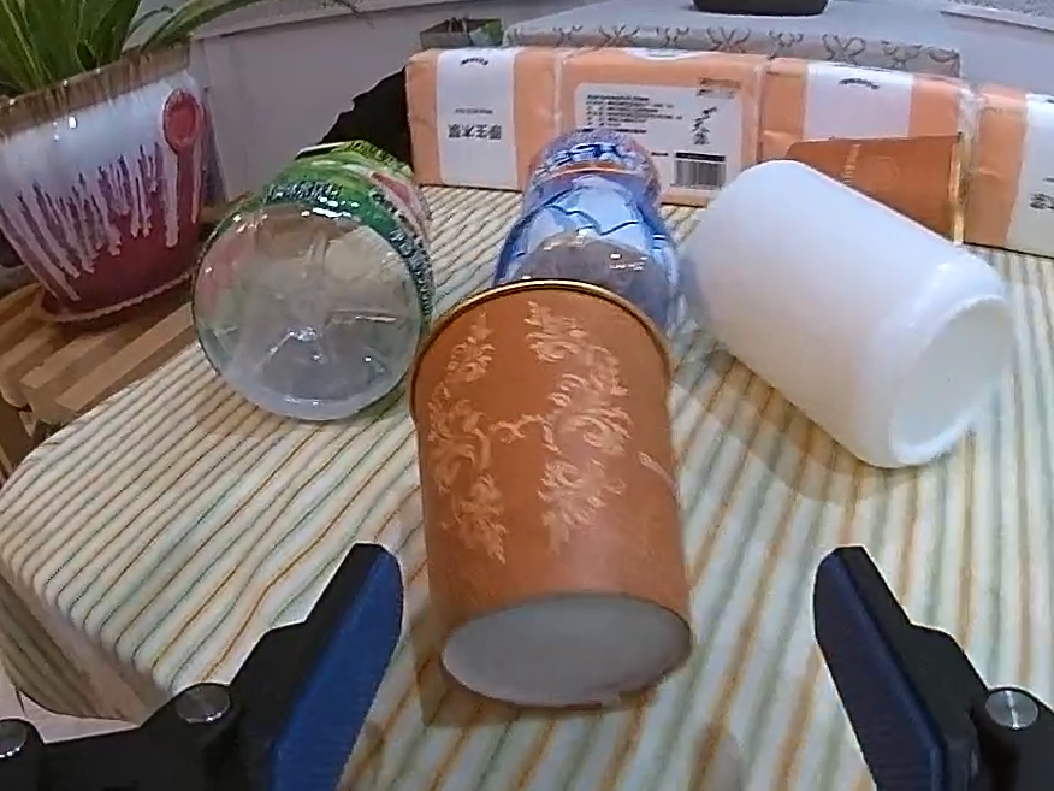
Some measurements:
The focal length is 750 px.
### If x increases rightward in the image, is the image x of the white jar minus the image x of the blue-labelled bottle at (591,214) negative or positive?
Positive.

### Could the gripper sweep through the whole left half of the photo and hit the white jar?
No.

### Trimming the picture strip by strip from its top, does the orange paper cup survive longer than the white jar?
Yes.

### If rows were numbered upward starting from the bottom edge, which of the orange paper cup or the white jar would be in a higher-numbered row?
The white jar.

